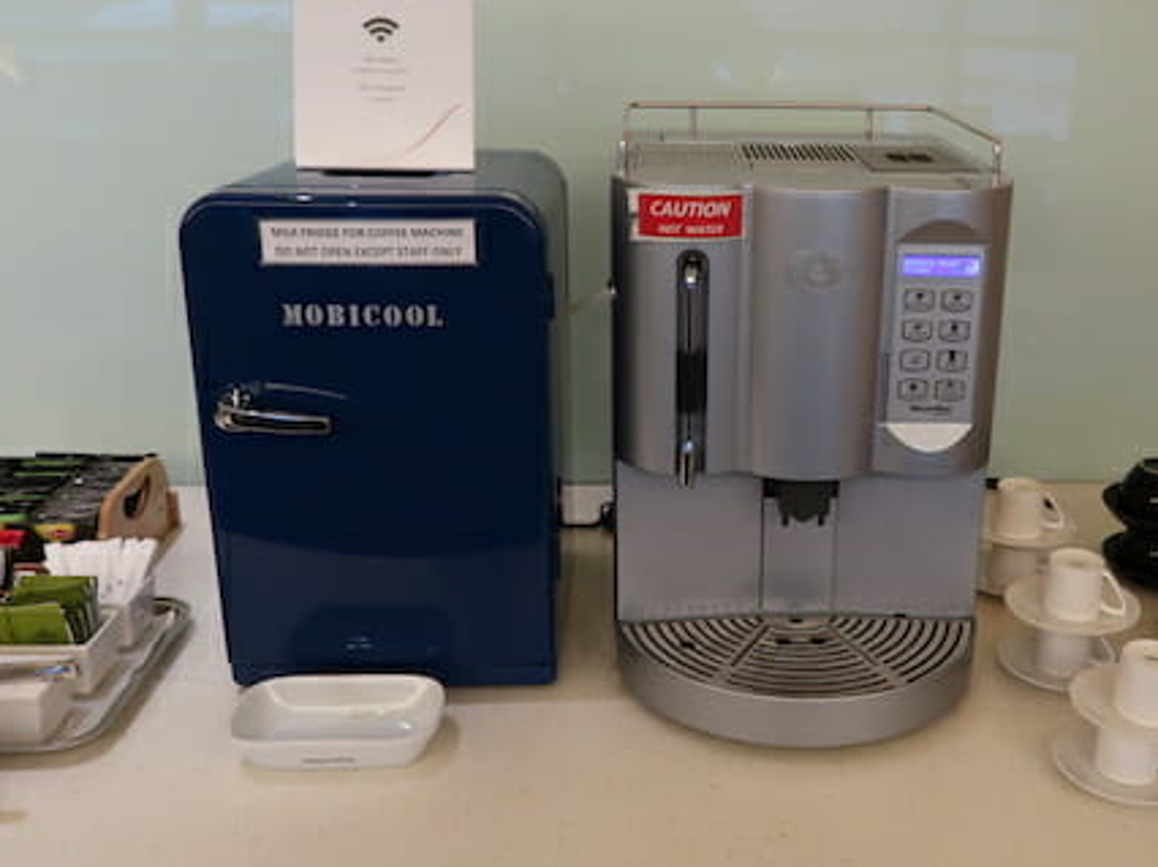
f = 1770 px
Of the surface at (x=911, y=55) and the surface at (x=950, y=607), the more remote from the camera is the surface at (x=911, y=55).
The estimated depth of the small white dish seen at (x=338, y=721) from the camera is 133 centimeters.
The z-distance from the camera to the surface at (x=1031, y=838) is 121 centimeters.
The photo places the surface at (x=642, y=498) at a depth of 137 centimeters.
